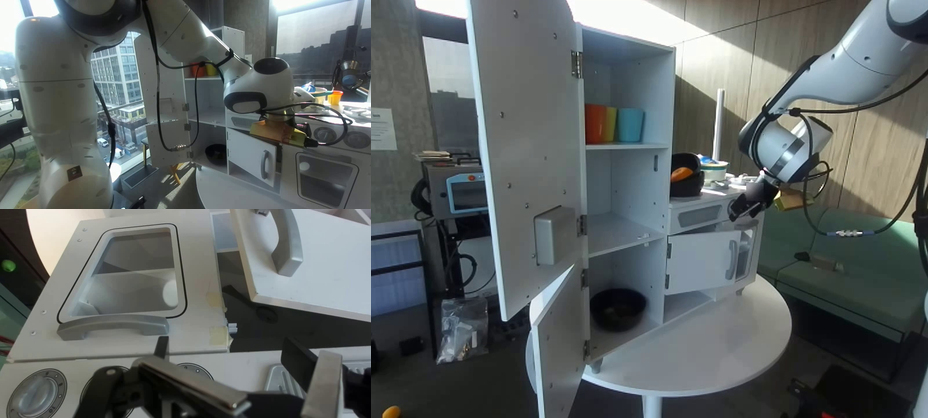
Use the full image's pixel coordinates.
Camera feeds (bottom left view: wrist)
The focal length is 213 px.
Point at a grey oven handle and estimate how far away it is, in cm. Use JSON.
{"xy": [113, 323], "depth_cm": 22.6}
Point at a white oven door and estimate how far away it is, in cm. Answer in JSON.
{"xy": [200, 272], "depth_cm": 29.3}
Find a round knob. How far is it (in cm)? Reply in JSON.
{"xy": [36, 393], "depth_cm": 20.8}
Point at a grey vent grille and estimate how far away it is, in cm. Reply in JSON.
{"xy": [276, 380], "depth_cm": 19.8}
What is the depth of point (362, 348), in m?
0.212
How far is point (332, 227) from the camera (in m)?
0.273
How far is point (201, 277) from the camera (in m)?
0.288
